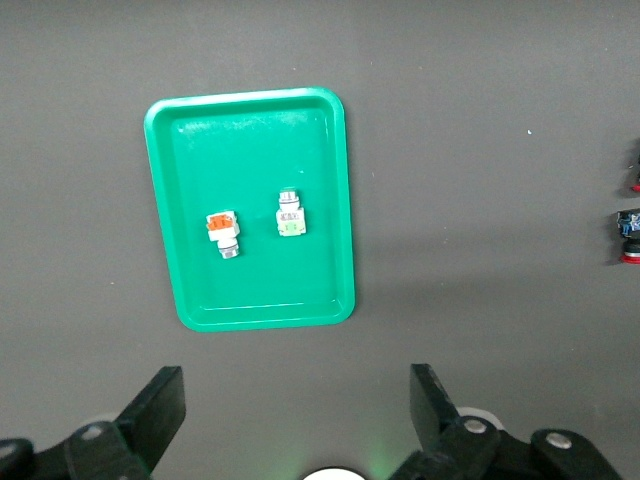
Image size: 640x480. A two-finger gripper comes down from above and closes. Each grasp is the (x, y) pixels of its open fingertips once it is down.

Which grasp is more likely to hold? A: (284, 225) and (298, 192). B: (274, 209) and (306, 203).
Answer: B

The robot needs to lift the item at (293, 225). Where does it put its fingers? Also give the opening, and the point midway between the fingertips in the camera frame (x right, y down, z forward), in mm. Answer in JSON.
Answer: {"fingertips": [[271, 213], [311, 208]], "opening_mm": 57, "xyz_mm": [-45, -48, 552]}

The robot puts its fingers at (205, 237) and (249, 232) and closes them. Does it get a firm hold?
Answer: Yes

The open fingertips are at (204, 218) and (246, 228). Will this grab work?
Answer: Yes

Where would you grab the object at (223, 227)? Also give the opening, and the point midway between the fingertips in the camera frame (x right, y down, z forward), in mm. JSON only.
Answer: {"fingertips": [[207, 237], [247, 228]], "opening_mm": 60, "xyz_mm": [-138, -16, 561]}

